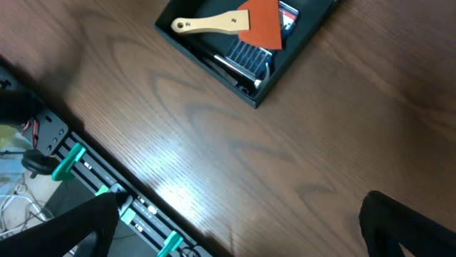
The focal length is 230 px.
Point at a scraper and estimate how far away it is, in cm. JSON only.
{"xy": [252, 21], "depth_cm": 37.8}
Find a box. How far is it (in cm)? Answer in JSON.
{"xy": [198, 46], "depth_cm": 40.4}
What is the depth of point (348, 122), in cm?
38.4
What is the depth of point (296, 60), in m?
0.40
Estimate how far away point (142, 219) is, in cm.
39.9
